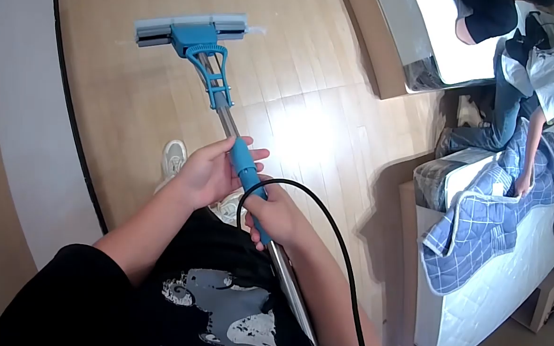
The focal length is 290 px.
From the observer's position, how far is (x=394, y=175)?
5.305 feet

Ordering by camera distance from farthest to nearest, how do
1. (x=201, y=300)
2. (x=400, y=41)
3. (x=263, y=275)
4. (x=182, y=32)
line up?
1. (x=400, y=41)
2. (x=182, y=32)
3. (x=263, y=275)
4. (x=201, y=300)

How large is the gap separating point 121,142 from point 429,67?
4.771 feet

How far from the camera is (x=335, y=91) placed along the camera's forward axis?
1.470 meters

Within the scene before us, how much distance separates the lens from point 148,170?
4.116 feet

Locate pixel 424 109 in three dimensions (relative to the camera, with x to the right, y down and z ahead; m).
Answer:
(0.970, -0.418, 1.680)

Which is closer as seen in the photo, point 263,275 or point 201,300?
point 201,300

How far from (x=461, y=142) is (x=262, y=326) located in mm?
1735

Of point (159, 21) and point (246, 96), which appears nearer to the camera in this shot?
point (159, 21)

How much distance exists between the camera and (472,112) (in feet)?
5.915

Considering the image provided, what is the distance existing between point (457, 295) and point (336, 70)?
131.6 cm

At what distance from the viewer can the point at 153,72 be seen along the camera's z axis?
1.240 metres

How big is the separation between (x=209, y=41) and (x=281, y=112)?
84.2cm

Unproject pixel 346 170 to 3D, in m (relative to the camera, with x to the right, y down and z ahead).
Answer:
(0.370, -0.016, 1.522)

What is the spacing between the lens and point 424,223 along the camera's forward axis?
1293 millimetres

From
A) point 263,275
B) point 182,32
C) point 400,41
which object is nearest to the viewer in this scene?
point 263,275

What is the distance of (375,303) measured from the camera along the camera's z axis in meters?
1.717

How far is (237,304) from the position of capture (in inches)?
12.38

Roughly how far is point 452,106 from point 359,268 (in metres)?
1.248

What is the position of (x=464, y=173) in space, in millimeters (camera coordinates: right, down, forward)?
(841, -10, 1097)

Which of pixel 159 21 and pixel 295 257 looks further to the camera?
pixel 159 21

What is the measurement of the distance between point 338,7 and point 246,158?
1.434 metres

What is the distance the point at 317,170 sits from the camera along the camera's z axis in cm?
149.7
